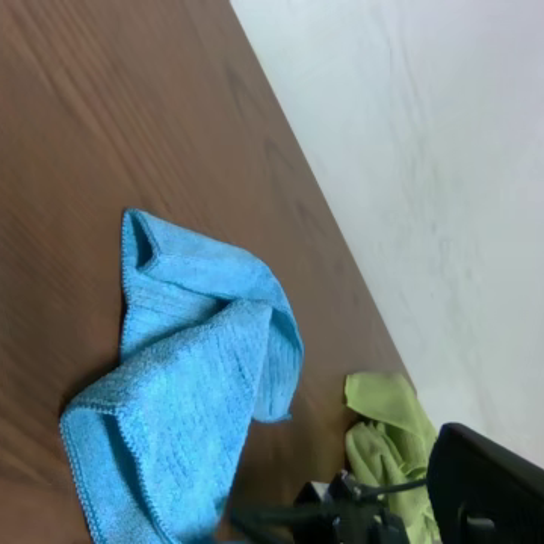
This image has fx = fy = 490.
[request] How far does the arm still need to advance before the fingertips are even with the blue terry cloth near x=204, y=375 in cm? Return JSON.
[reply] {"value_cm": 17.6}
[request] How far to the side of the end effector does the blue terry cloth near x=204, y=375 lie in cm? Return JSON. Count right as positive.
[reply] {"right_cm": 0.3}
